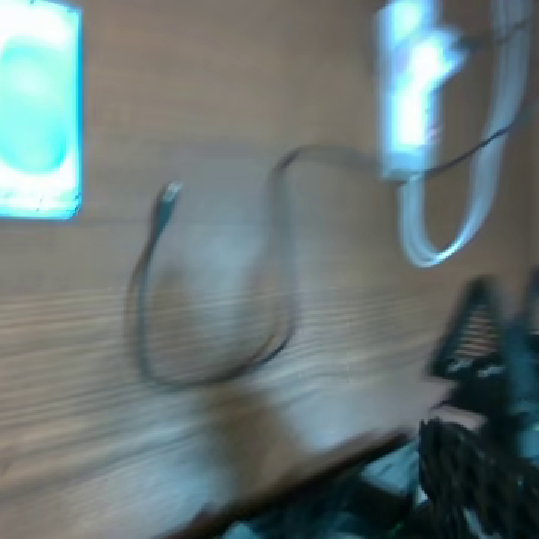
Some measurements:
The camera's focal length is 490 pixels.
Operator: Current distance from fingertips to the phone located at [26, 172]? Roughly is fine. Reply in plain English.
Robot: Right now, the phone located at [26, 172] is 12 inches from the gripper tips.
